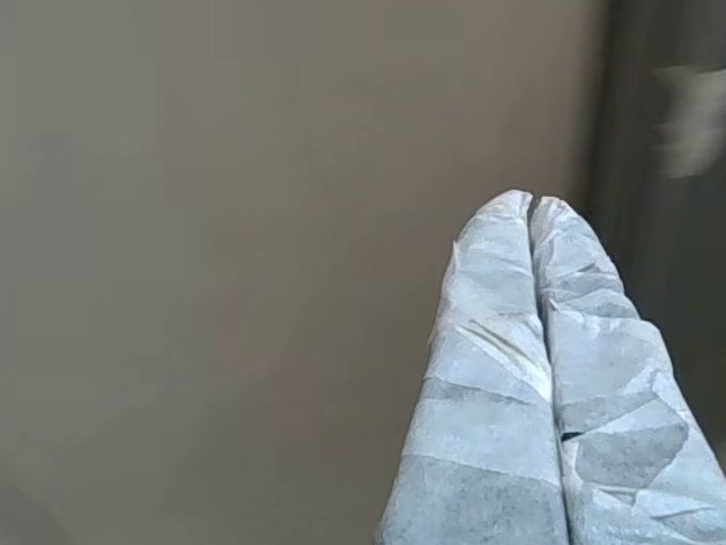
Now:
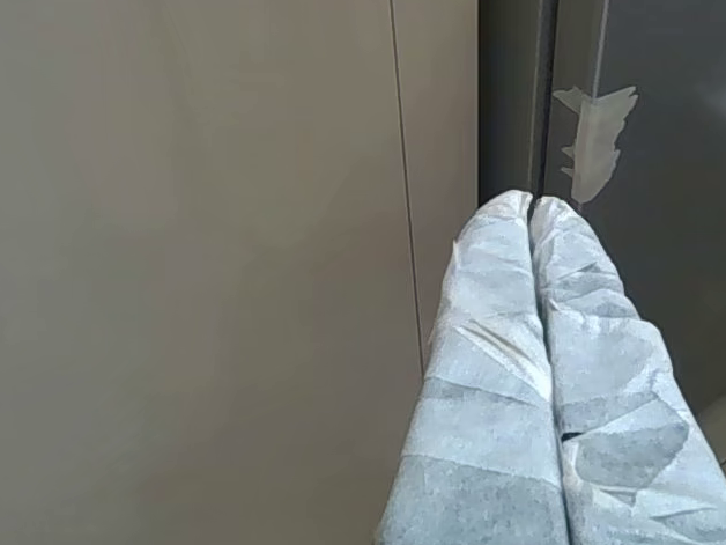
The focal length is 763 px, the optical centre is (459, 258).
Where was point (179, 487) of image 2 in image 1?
[266, 435]
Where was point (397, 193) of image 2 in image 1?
[494, 168]
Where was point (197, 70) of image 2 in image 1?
[328, 34]
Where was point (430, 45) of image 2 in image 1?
[540, 26]
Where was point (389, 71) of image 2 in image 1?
[499, 48]
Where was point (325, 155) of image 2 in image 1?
[433, 125]
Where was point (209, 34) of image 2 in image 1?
[343, 1]
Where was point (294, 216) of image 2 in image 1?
[398, 182]
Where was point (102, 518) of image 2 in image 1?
[196, 456]
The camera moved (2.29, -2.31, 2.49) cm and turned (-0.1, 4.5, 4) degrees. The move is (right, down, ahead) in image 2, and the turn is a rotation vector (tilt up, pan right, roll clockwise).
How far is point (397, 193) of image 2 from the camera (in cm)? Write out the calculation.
Match in image 1: (494, 168)
Lens distortion: small
Corrected for the turn = (494, 168) rotated by (0.1, -4.5, -4) degrees = (428, 167)
Parallax in x = 428 - 397 = 31 px
Pixels from centre = 428 - 459 = -31 px
Depth = (focal length * move right - pixels from centre * move ahead) / parallax = (763 * 2.29 - (-31) * 2.49) / 31 = (1747.27 - (-77.19)) / 31 = 1824.46 / 31 = 58.9 cm
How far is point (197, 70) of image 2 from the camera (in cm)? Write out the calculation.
Match in image 1: (328, 34)
Lens distortion: small
Corrected for the turn = (328, 34) rotated by (0.1, -4.5, -4) degrees = (250, 41)
Parallax in x = 250 - 197 = 53 px
Pixels from centre = 250 - 459 = -209 px
Depth = (focal length * move right - pixels from centre * move ahead) / parallax = (763 * 2.29 - (-209) * 2.49) / 53 = (1747.27 - (-520.41)) / 53 = 2267.68 / 53 = 42.8 cm
